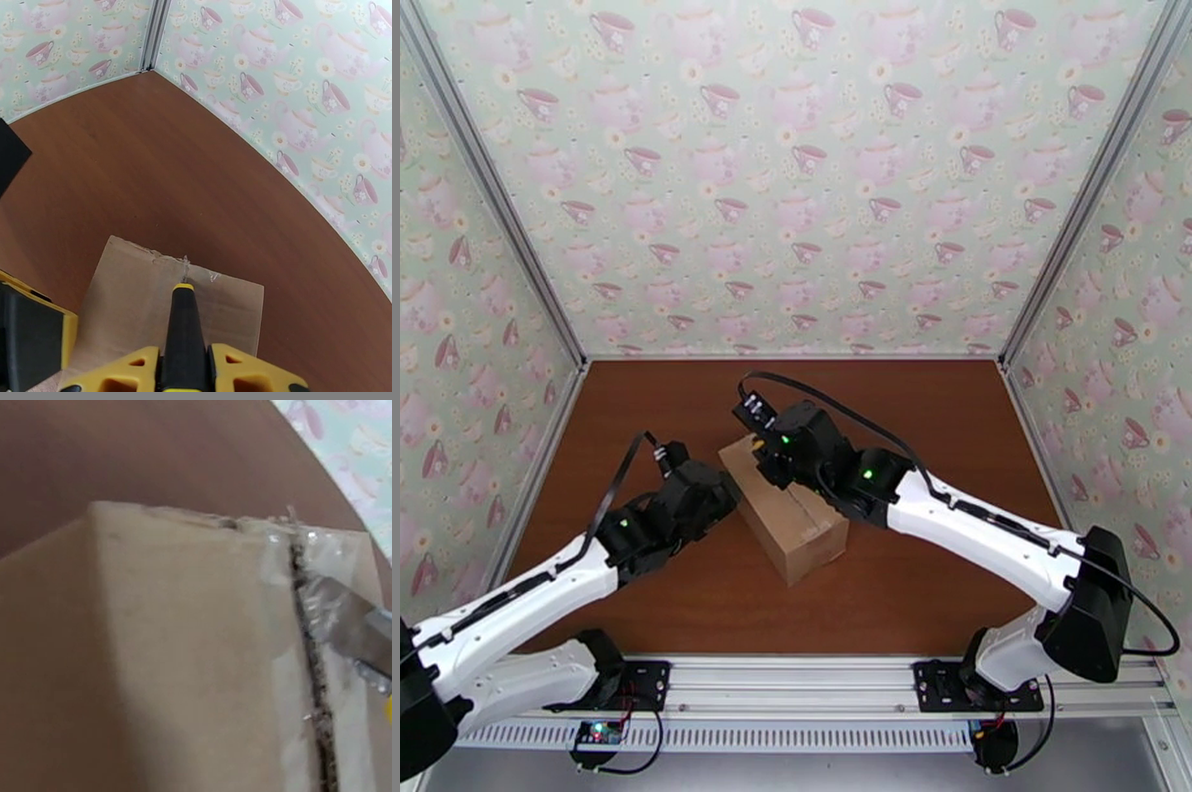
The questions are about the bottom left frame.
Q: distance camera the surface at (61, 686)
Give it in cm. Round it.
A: 10cm
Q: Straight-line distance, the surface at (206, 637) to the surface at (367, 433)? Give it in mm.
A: 586mm
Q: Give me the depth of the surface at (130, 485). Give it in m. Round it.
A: 0.34m
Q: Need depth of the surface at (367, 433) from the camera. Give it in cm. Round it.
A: 61cm
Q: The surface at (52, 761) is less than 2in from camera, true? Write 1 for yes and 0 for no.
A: 0
